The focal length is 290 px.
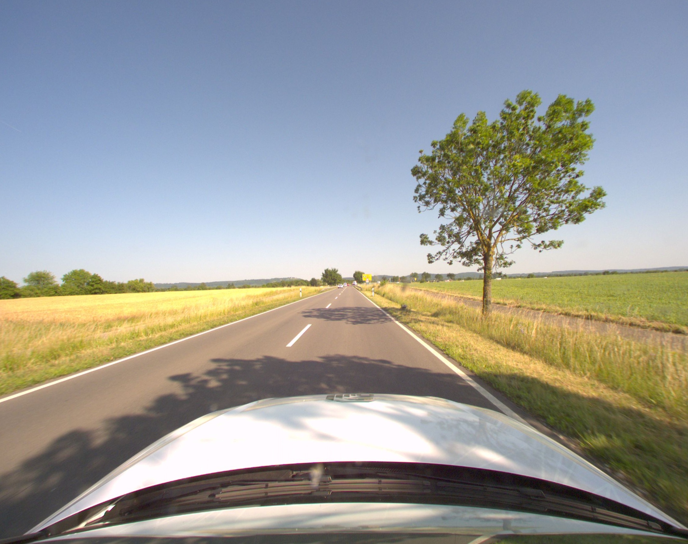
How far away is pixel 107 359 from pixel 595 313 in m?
16.4

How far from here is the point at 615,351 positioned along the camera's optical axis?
18.7 ft

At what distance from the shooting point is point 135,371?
541 centimetres

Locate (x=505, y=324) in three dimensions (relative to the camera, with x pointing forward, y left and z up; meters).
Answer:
(9.56, -5.30, -1.71)

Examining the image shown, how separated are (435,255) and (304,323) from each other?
6.12 metres

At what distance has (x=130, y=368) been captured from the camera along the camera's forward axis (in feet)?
18.2

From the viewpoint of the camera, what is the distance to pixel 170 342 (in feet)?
26.9

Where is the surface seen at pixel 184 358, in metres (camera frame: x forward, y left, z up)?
(6.24, 3.39, -1.83)

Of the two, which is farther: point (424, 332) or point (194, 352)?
point (424, 332)

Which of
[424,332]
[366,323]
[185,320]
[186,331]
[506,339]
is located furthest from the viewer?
[185,320]

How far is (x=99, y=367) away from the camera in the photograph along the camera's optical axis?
5.67 metres

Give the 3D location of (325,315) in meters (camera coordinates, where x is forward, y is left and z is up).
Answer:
(14.46, 0.92, -2.14)

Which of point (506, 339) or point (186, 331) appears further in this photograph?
point (186, 331)

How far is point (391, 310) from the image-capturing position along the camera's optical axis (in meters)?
15.7

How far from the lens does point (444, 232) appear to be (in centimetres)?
1191

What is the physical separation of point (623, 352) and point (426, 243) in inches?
239

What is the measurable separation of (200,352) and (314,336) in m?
3.07

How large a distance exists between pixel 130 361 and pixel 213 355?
62.3 inches

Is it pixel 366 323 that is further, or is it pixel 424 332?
pixel 366 323

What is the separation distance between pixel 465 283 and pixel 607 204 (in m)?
40.5

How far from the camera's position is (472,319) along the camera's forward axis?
10.9 m

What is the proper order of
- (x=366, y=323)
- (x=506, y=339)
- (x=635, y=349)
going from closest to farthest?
(x=635, y=349) < (x=506, y=339) < (x=366, y=323)

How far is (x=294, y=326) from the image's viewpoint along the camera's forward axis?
428 inches
